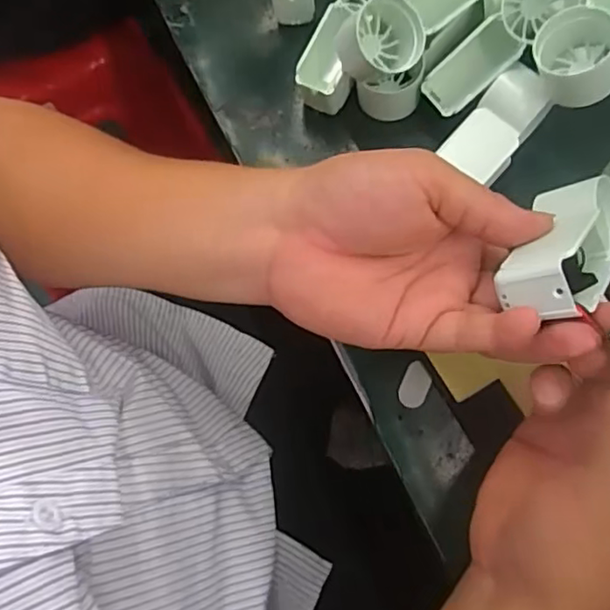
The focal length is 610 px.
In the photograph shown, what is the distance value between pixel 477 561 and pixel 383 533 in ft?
0.718

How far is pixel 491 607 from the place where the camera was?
0.810 feet

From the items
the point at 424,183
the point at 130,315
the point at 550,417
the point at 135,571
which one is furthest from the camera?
the point at 130,315

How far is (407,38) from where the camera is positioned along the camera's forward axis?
13.48 inches

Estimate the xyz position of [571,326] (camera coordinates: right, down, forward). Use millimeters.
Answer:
(101, 8, 228)

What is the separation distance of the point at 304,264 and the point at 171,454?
0.479ft

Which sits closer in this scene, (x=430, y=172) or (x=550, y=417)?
(x=430, y=172)

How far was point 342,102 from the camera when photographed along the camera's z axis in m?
0.373

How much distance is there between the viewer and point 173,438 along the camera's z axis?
339 mm

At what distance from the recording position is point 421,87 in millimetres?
342

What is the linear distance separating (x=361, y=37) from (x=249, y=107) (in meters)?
0.086

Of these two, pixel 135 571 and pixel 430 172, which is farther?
pixel 135 571

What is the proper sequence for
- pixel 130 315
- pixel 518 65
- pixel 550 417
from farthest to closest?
1. pixel 130 315
2. pixel 518 65
3. pixel 550 417

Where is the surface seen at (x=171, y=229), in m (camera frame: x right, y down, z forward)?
(-0.060, -0.034, 0.279)

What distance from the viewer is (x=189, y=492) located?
1.092 feet

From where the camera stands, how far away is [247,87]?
1.277ft

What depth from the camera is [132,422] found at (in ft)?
1.079

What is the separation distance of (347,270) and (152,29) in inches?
22.14

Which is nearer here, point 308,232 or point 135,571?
point 308,232

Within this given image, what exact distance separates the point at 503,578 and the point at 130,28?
66.7cm

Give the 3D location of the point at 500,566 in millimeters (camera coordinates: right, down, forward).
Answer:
(80, 107, 249)

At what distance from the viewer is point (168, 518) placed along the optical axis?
31.9 centimetres

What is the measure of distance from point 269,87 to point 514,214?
202mm
